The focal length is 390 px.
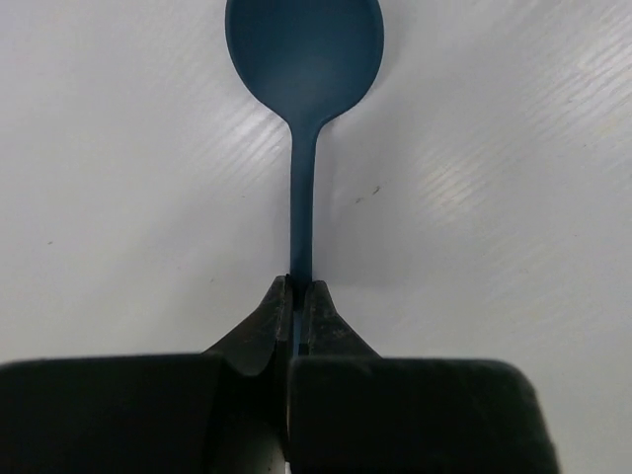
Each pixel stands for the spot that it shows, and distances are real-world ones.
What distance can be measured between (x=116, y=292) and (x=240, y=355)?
130 millimetres

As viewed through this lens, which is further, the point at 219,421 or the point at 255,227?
the point at 255,227

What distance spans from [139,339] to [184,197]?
0.272 ft

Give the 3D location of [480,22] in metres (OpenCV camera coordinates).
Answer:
(0.047, -0.064, 0.112)

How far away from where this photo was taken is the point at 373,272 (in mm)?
151

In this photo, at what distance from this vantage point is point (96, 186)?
0.516 ft

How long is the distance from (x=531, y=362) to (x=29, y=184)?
0.730 feet

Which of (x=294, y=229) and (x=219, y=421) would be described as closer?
(x=219, y=421)

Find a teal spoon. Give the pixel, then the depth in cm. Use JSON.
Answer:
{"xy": [303, 159], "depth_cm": 12.7}

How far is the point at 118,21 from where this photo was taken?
0.423 ft

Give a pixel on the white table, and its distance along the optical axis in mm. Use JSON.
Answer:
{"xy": [119, 197], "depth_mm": 158}

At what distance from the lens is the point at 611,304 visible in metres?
0.140

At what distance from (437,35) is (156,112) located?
99 mm

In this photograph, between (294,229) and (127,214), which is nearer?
(294,229)

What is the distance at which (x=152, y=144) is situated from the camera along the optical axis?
145 mm

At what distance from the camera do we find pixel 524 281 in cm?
14.2

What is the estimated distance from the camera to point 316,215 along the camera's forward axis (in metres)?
0.146

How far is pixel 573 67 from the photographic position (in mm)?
112

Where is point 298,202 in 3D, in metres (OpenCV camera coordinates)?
(-0.007, -0.013, 0.132)
